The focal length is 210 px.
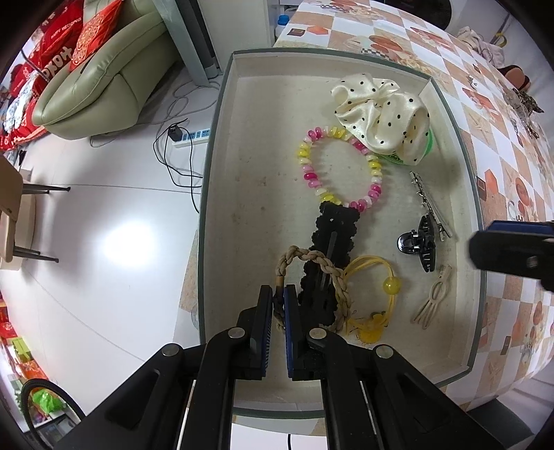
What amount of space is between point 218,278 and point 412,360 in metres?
0.173

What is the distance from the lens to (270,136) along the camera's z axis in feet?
0.529

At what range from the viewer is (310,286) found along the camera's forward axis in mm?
133

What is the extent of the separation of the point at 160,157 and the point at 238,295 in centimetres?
90.3

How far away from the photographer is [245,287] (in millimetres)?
145

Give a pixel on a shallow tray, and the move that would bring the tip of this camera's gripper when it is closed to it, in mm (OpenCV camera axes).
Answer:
(221, 145), offset (-43, -104, 16)

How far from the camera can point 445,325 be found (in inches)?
5.35

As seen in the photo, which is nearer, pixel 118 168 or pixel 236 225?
pixel 236 225

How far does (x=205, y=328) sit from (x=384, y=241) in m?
0.136

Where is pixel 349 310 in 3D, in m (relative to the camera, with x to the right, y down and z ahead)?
(0.045, 0.048, 0.128)

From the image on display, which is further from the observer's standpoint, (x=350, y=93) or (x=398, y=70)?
(x=398, y=70)

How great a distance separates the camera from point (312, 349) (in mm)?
74

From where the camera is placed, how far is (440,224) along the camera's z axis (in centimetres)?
14.6

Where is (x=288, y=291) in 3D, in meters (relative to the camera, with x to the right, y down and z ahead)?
(0.005, 0.029, 0.109)

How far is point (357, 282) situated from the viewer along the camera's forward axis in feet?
0.465

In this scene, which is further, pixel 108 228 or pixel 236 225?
pixel 108 228

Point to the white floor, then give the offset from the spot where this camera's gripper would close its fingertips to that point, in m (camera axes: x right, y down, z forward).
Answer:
(103, 225), offset (-0.843, -0.087, 0.638)

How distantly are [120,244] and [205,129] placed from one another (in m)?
0.622

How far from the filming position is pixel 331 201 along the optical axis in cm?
14.1
